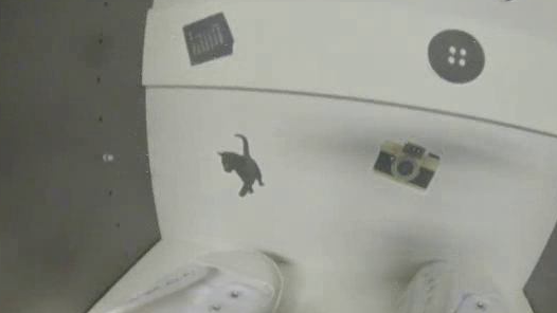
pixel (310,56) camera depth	8 in.
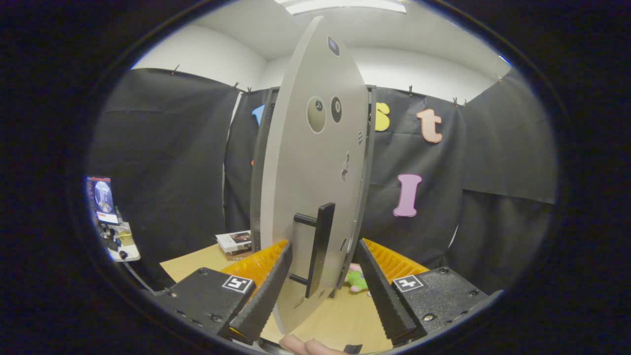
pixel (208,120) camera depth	34 in.
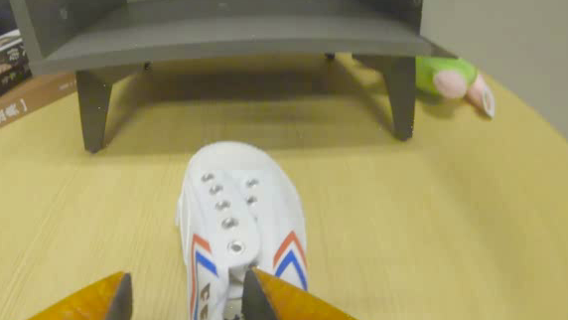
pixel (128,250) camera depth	8 in.
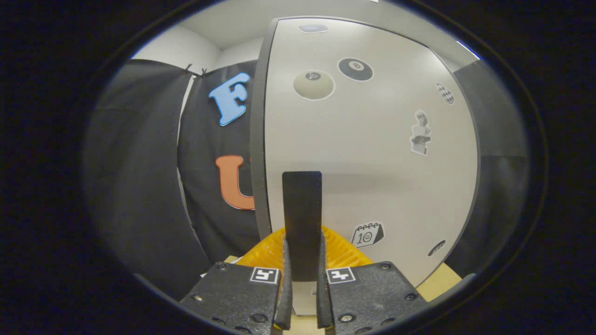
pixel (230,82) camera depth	27 in.
